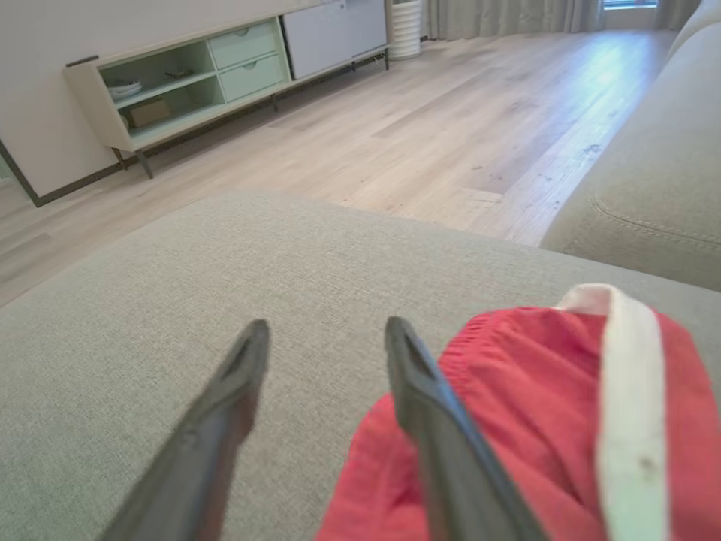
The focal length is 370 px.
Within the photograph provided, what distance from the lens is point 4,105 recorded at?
4.769 feet

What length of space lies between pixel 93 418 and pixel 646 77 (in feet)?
7.778

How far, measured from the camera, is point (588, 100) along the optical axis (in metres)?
1.667

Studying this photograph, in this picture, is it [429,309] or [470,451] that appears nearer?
[470,451]

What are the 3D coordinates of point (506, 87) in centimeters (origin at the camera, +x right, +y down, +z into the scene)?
(71.5, -90.0, 196.7)

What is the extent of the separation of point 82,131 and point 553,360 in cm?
222.9

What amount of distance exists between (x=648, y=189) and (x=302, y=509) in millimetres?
444

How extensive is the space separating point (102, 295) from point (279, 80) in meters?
2.083

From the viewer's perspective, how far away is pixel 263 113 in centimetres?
235.1

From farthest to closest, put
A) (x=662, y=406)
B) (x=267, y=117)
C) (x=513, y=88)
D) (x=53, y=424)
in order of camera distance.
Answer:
(x=267, y=117) → (x=513, y=88) → (x=53, y=424) → (x=662, y=406)

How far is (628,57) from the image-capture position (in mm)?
2121

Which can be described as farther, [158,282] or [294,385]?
[158,282]

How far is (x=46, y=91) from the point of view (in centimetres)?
155.8

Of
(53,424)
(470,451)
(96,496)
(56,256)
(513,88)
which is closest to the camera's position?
(470,451)

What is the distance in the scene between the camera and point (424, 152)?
1.460m

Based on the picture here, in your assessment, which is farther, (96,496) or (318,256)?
(318,256)

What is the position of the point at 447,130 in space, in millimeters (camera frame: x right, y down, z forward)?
(356, -575, 1617)

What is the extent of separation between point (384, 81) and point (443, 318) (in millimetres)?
2545

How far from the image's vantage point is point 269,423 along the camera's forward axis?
0.187m

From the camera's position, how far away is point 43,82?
154.4cm

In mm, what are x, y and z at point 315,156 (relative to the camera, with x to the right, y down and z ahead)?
(-195, -480, 1599)

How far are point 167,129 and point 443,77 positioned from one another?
63.31 inches

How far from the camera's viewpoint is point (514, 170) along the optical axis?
4.071ft
